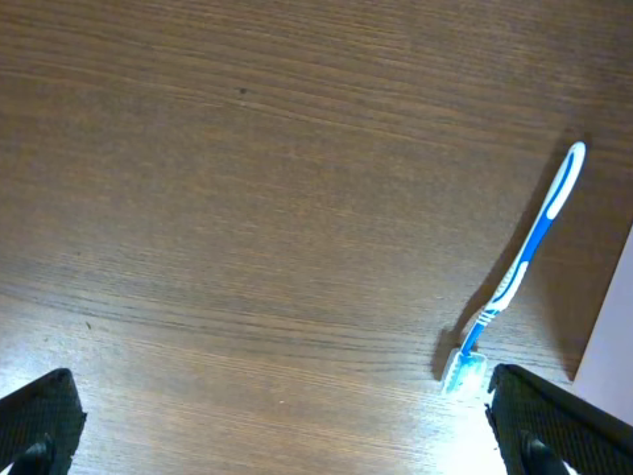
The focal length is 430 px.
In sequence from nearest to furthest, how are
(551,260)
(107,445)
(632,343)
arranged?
(632,343) → (551,260) → (107,445)

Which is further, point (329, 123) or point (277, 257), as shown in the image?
point (277, 257)

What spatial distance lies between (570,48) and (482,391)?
0.237 metres

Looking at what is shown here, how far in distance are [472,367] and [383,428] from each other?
0.083 metres

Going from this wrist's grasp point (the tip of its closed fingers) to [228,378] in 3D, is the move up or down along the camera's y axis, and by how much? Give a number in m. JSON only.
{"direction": "down", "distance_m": 0.072}

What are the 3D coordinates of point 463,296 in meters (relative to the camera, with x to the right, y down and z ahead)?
(0.102, 0.041, 0.304)

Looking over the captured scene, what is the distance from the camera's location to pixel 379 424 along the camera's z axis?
32.9 cm

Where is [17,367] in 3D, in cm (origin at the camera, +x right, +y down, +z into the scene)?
(-23.4, 10.2, 31.8)

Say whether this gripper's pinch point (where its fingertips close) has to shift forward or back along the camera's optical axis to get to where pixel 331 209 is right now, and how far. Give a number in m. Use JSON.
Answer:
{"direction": "forward", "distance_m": 0.195}

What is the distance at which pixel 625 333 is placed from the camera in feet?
0.885

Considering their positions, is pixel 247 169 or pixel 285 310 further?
pixel 285 310

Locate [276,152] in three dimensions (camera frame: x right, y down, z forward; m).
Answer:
(-0.027, -0.056, 0.281)

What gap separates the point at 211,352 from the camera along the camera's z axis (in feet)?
1.032

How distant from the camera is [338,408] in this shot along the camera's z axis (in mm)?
326

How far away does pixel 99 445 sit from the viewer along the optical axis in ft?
1.098

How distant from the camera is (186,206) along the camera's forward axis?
28.8 centimetres

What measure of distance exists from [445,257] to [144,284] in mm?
212

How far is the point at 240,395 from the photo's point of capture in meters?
0.323

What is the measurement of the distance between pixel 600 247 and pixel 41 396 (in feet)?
1.072

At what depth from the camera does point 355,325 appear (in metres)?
0.309

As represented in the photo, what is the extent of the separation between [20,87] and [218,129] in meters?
0.135

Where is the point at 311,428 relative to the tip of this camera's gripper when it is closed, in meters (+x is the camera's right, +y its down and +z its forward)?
(0.003, 0.113, 0.235)

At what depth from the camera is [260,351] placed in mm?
314

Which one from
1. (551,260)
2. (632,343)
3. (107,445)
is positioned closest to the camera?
(632,343)

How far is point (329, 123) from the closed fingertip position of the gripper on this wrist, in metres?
0.211

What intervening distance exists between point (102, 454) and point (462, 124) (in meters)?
0.370
